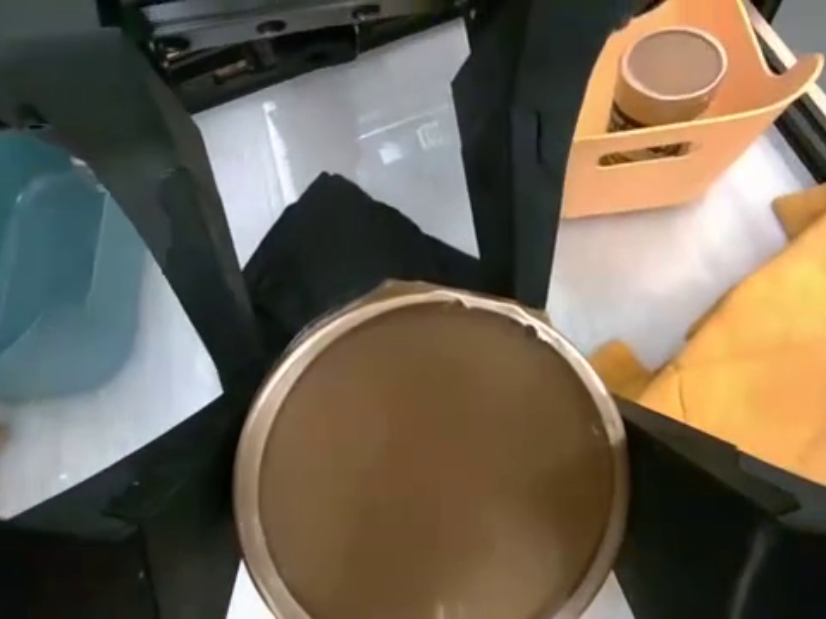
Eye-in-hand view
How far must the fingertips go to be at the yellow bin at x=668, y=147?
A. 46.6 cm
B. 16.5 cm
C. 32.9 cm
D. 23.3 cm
C
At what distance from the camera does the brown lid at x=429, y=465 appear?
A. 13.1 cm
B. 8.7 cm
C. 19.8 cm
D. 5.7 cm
B
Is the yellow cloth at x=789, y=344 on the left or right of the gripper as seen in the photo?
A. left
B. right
B
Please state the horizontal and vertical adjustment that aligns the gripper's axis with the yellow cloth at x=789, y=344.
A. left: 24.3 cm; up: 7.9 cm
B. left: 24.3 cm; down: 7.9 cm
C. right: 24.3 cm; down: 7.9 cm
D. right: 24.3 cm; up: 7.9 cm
C
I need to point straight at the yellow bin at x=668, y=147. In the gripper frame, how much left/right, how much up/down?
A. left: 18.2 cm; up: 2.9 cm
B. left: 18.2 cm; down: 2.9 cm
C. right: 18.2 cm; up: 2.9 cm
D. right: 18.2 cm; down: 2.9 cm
C
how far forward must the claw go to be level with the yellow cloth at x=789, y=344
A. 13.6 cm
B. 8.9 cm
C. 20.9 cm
C
